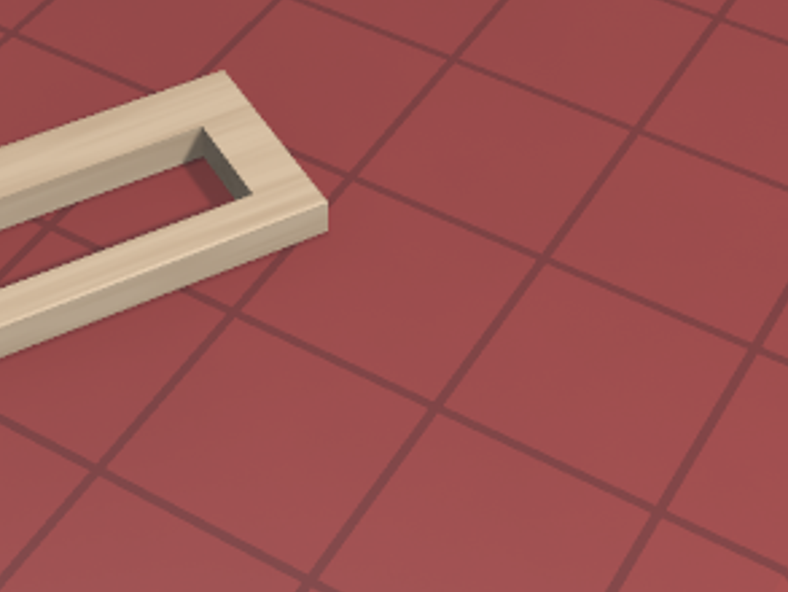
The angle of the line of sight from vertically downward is 43°.
